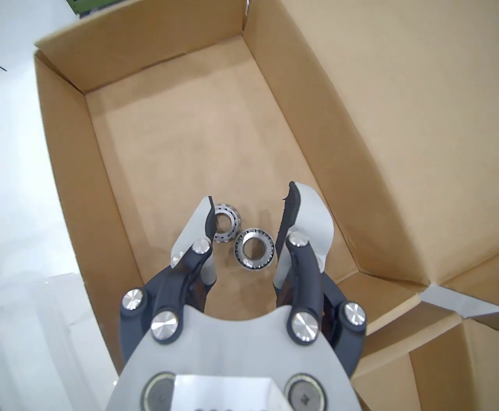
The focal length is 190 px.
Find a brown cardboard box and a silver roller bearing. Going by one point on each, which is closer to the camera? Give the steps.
Brown cardboard box: pixel (163, 109), depth ≈ 19.8 cm
Silver roller bearing: pixel (248, 261), depth ≈ 16.7 cm
Compare the depths: 16.7 < 19.8
Answer: silver roller bearing
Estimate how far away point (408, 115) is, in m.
0.125
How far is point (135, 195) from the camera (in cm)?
18.5
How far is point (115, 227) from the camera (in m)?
0.168
